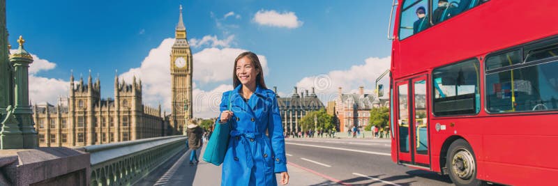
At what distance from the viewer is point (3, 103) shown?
404 cm

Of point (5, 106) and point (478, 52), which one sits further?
point (478, 52)

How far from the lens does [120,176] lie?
753cm

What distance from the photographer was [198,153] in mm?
21188

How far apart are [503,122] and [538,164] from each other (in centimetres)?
94

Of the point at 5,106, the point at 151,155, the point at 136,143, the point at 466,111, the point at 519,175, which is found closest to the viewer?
the point at 5,106

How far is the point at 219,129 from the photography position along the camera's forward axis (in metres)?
3.42

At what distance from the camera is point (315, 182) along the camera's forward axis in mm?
9539

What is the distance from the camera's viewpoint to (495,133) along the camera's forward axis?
7258 millimetres

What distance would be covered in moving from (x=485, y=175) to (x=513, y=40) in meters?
2.48

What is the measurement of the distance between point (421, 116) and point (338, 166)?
4412 mm

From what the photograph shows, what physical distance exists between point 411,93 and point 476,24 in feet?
8.21

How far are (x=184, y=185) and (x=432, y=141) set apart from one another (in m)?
5.72

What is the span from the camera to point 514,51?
6902mm

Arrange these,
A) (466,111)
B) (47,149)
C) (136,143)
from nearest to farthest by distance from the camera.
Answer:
(47,149) < (466,111) < (136,143)

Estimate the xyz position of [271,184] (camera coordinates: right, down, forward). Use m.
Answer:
(-0.06, 0.78, 3.47)

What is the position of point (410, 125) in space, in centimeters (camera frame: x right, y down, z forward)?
(320, 78, 992)

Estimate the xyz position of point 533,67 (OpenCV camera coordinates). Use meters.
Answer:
(4.08, -0.41, 6.54)

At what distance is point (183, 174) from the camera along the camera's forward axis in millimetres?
11992

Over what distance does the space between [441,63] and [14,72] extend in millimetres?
7802

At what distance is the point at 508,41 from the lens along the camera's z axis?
7035mm

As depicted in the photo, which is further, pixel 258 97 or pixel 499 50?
pixel 499 50

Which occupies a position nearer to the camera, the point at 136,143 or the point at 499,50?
the point at 499,50
